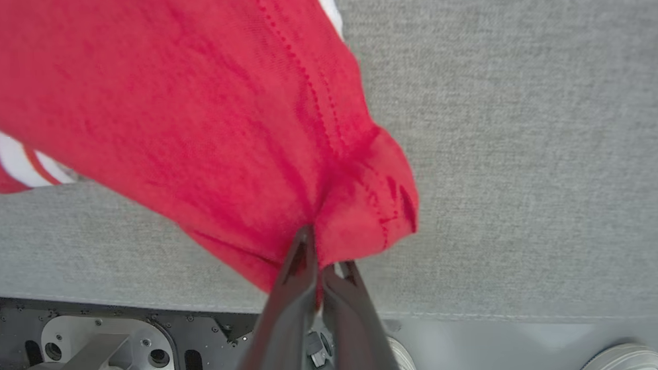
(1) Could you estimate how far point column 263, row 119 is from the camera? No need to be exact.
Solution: Estimated at 120 millimeters.
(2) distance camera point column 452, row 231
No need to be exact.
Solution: Approximately 137 millimeters.
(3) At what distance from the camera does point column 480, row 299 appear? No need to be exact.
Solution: It's roughly 144 millimeters from the lens.
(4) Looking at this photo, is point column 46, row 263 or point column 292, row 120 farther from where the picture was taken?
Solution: point column 46, row 263
